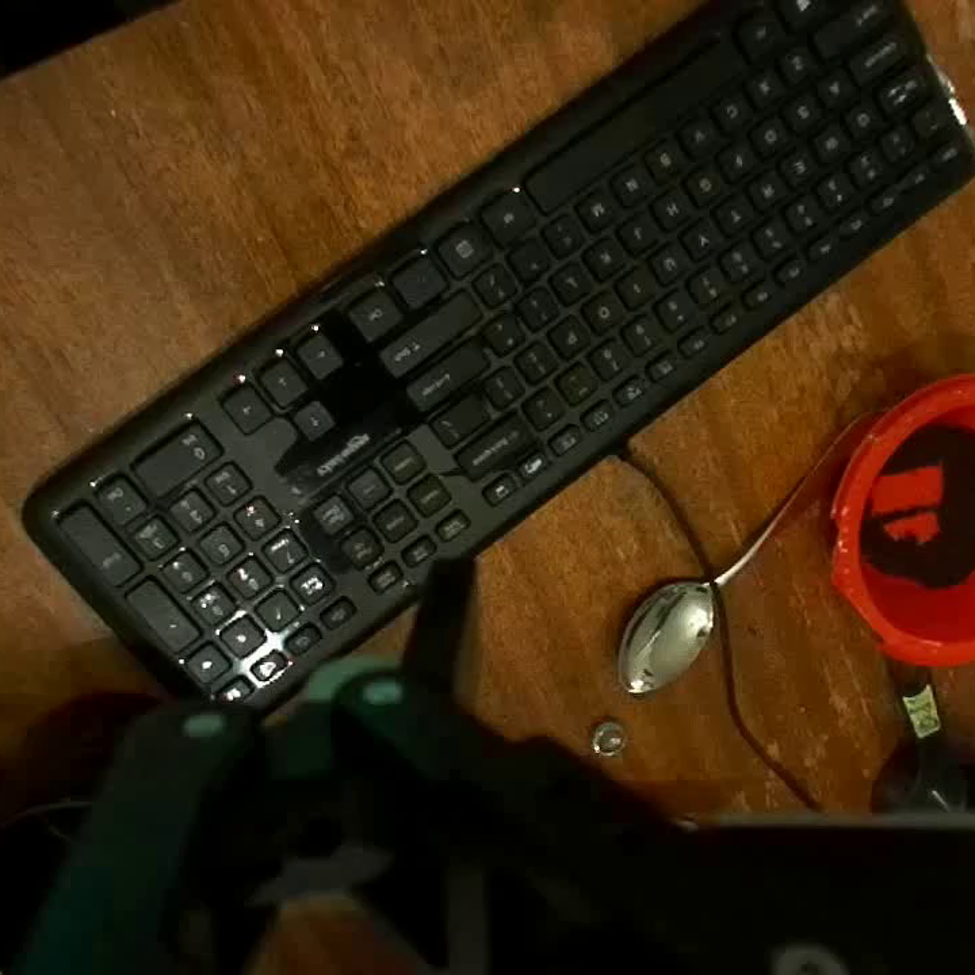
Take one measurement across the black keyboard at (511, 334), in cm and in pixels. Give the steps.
Real span ≈ 13.5 cm
Endpoints: (423, 210), (600, 457)
Span in pixels = √((600 − 423)² + (457 − 210)²) = 304 px
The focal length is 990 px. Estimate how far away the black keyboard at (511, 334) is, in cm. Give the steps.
Depth = focal length × real span ÷ span in pixels = 990 × 13.5 ÷ 304 = 44.0 cm
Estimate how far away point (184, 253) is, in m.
0.42
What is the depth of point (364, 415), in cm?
43.3
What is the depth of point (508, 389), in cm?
44.5
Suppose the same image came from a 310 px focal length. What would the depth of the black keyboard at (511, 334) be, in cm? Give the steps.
Depth = focal length × real span ÷ span in pixels = 310 × 13.5 ÷ 304 = 13.8 cm
